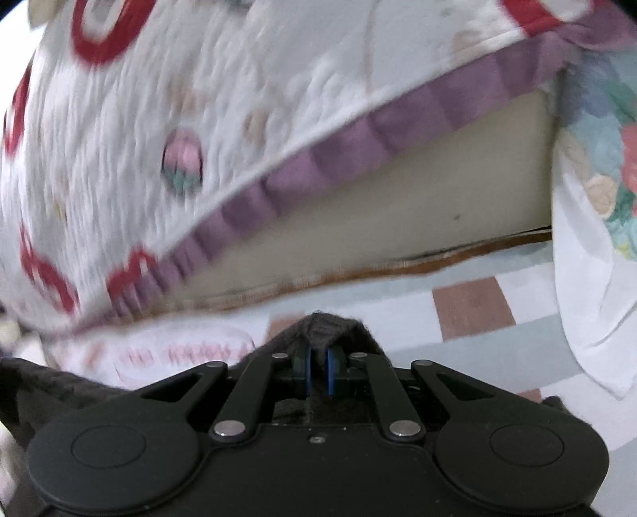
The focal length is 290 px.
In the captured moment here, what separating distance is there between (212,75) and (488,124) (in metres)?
0.257

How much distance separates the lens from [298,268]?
13.82 inches

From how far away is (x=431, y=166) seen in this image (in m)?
0.248

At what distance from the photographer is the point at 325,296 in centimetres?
33.4

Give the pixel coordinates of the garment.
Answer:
(48, 382)

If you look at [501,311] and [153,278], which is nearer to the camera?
[501,311]

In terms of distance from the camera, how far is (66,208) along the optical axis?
0.337 m

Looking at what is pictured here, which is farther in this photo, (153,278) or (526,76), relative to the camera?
(153,278)

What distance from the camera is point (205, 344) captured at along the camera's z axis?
345 millimetres

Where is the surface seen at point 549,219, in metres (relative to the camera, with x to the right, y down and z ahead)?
(0.265, -0.064, 0.260)

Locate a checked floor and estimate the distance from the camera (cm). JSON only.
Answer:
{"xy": [470, 306], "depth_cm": 24.5}

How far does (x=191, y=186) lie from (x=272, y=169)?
0.332 ft

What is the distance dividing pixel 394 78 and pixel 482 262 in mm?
201

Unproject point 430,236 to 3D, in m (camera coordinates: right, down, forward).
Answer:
(0.121, -0.042, 0.302)

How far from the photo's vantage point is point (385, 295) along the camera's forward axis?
0.299 metres

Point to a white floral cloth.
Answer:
[589,298]

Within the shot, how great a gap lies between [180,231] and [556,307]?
409 millimetres

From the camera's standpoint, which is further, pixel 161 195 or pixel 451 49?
pixel 161 195

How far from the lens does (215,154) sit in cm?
26.7

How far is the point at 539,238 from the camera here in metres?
0.263
